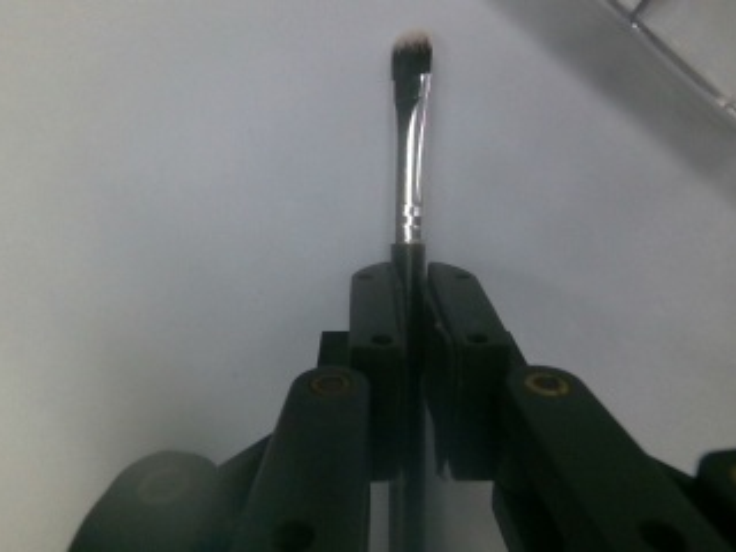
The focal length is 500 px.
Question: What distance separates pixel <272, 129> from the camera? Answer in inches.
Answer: 4.7

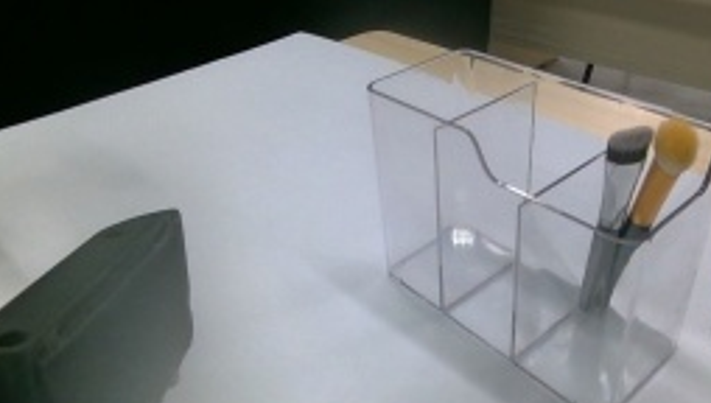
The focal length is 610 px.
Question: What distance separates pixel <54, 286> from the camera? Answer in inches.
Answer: 2.8

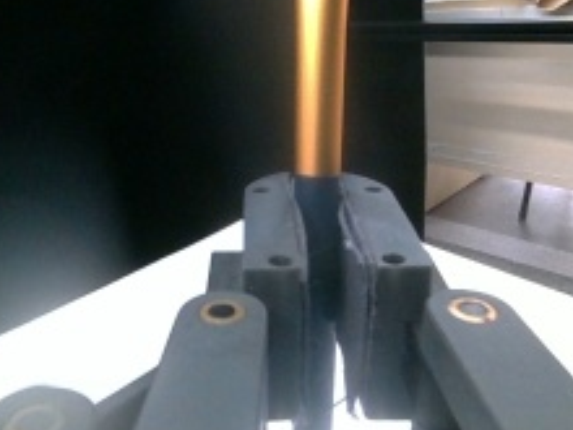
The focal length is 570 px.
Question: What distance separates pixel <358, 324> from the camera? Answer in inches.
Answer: 3.2

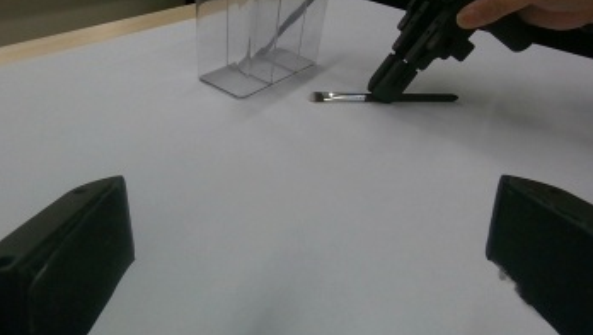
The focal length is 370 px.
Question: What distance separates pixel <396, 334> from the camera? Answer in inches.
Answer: 7.0

